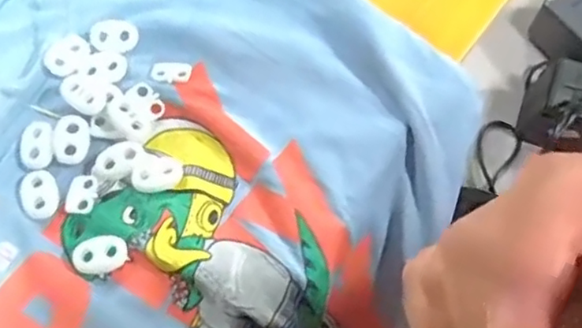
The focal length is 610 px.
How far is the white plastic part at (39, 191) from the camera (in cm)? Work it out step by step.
Endpoints: (39, 170), (39, 219)
True span: about 2.2 cm
Span in the image = 219 - 170 = 49 px
Depth = focal length * true span / span in the image = 610 * 2.2 / 49 = 27.4 cm
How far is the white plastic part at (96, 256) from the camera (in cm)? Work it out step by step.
Endpoints: (71, 257), (129, 257)
True span: about 2.5 cm
Span in the image = 129 - 71 = 58 px
Depth = focal length * true span / span in the image = 610 * 2.5 / 58 = 26.3 cm
